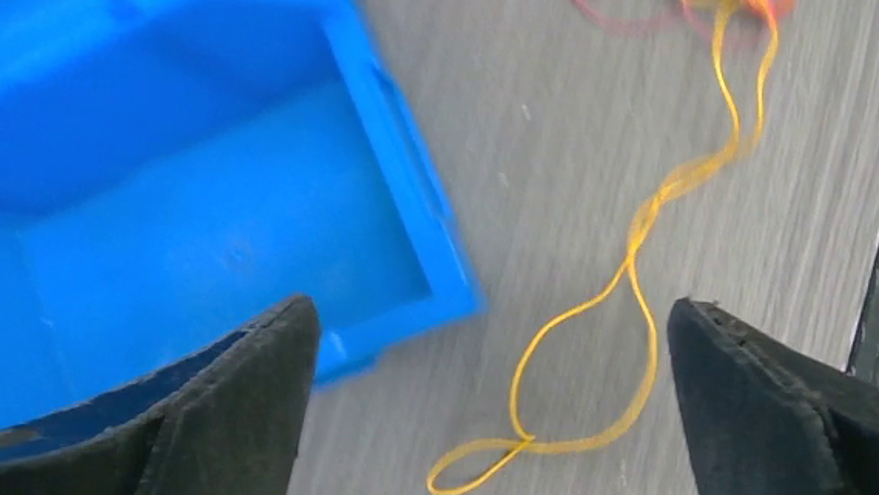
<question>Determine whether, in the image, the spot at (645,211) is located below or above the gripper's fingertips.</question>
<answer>The spot at (645,211) appears above the gripper's fingertips in the image.</answer>
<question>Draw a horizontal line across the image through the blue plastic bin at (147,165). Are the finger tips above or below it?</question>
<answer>In the image, the finger tips are below the blue plastic bin at (147,165).</answer>
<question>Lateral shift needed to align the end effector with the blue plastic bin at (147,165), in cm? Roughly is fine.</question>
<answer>19 cm left.</answer>
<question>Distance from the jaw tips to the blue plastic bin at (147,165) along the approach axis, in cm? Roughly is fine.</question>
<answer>Around 16 cm to go.</answer>
